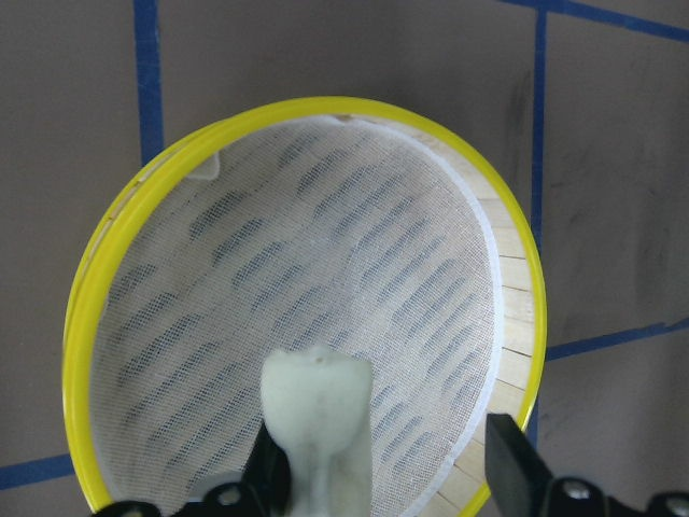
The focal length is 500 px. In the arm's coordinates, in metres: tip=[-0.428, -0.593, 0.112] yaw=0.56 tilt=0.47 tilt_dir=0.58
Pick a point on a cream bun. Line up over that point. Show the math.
Cream bun: at (318, 420)
Where the gripper would land: (274, 353)
Offset right in the picture: about -0.028 m (measured parallel to the ground, though from here the point appears right of the landing spot)
Offset up in the picture: about 0.017 m (measured parallel to the ground, though from here the point appears below the landing spot)
Picture right, in the arm's axes = (cos(yaw), sin(yaw)) = (cos(0.56), sin(0.56)) = (0.847, 0.531)
Picture up, in the arm's axes = (-sin(yaw), cos(yaw)) = (-0.531, 0.847)
Move = offset right * picture right + offset up * picture up = -0.028 * (0.847, 0.531) + 0.017 * (-0.531, 0.847) = (-0.033, 0.000) m
New position = tip + move = (-0.428, -0.593) + (-0.033, 0.000) = (-0.461, -0.593) m
Distance to move = sqrt((-0.033)^2 + 0.000^2) = 0.033 m
Lined up before the move (within 0.02 m)? 0.033 >= 0.02, so no
